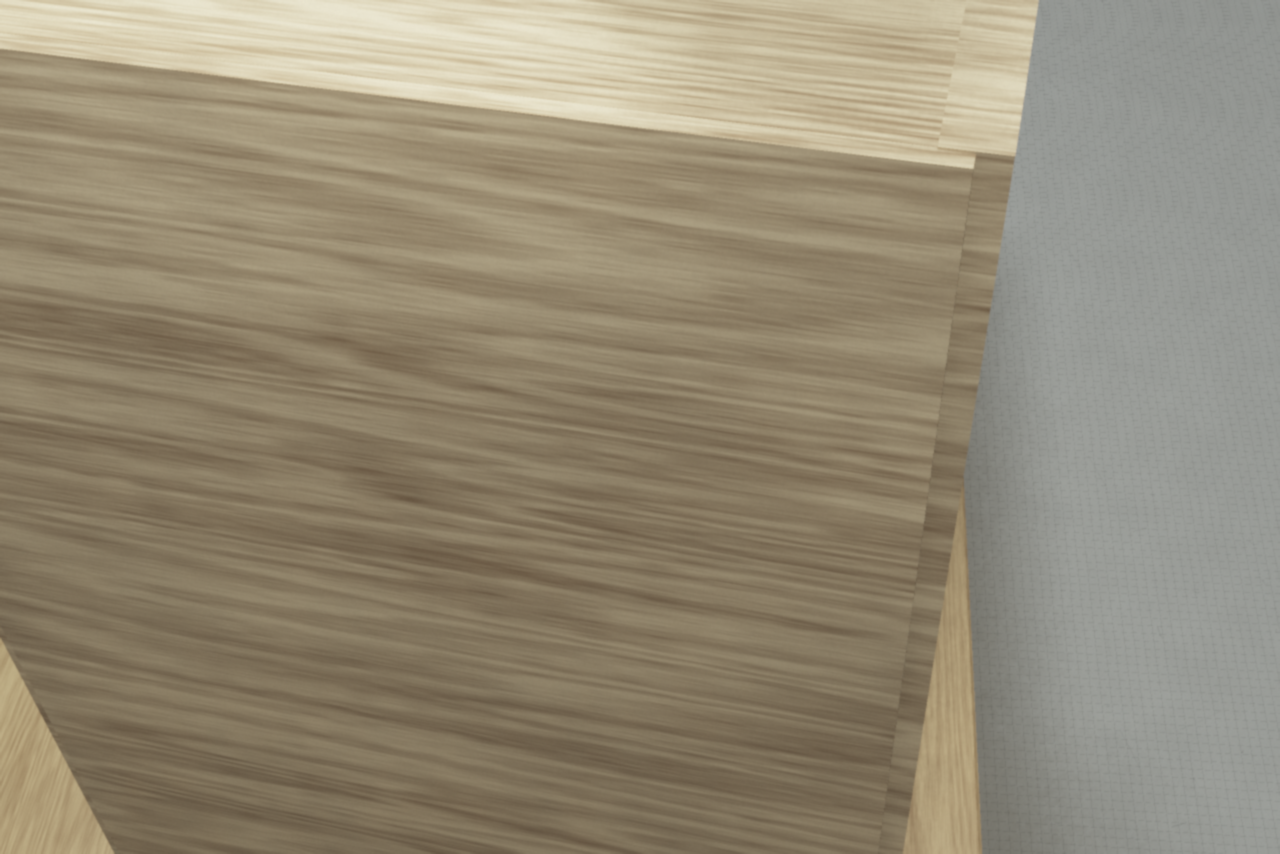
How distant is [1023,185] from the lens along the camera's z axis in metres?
2.411

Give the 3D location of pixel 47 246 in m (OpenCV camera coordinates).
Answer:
(-0.110, -0.033, 0.321)

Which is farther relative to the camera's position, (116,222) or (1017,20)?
(116,222)

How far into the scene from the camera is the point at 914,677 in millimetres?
363

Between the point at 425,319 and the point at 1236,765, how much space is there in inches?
65.19

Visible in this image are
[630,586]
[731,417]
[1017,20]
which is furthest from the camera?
[630,586]

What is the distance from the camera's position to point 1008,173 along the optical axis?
262mm

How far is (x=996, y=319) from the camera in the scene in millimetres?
2236

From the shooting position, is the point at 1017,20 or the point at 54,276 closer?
the point at 1017,20

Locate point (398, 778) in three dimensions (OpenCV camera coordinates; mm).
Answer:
(-61, 89, 442)

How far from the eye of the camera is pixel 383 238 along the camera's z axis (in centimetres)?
29.9

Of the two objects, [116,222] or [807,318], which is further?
[116,222]

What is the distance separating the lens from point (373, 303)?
0.312m

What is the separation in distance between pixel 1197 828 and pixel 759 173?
1630mm

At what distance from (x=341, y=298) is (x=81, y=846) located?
0.695 meters

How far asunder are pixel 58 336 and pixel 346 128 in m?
0.094

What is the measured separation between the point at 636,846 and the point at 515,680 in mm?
71

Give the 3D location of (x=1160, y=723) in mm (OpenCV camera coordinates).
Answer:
(547, 312, 1825)

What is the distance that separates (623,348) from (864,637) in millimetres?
87

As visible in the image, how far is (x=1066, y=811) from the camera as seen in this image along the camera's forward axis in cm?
175.9

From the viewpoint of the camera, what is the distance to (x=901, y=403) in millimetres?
299

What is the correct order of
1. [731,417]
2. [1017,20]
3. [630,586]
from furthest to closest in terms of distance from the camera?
[630,586], [731,417], [1017,20]

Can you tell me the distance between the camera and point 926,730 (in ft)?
3.106
